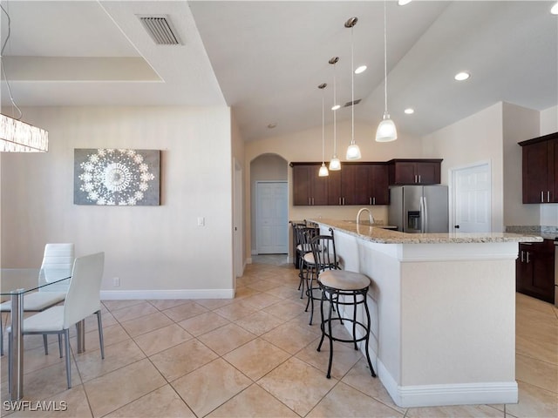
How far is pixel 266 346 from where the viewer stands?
217 cm

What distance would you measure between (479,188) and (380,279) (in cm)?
373

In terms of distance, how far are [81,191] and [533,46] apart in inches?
233

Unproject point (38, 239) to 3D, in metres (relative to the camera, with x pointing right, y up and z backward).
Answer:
(-3.34, -0.43, -3.18)

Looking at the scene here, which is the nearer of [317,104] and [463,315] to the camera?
[463,315]

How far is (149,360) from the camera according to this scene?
198cm

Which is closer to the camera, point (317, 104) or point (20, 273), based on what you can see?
point (20, 273)

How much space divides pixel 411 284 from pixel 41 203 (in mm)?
4540

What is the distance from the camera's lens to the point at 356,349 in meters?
2.13

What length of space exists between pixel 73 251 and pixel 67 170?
145cm

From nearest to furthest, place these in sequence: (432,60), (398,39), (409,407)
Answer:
(409,407), (398,39), (432,60)

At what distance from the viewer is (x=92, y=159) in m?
3.15

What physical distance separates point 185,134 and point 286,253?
429 centimetres

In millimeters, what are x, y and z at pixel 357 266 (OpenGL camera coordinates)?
(784, -574, -2297)

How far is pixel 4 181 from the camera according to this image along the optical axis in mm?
3148

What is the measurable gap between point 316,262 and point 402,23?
2.59 meters

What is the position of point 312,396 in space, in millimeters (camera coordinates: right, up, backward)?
(233, -1306, -1589)

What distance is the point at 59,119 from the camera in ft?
10.5

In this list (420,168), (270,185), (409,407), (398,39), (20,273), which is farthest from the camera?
(270,185)

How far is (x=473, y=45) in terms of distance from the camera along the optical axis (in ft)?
9.08

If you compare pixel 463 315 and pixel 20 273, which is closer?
pixel 463 315

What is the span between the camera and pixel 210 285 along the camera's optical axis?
130 inches

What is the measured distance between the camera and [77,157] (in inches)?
123
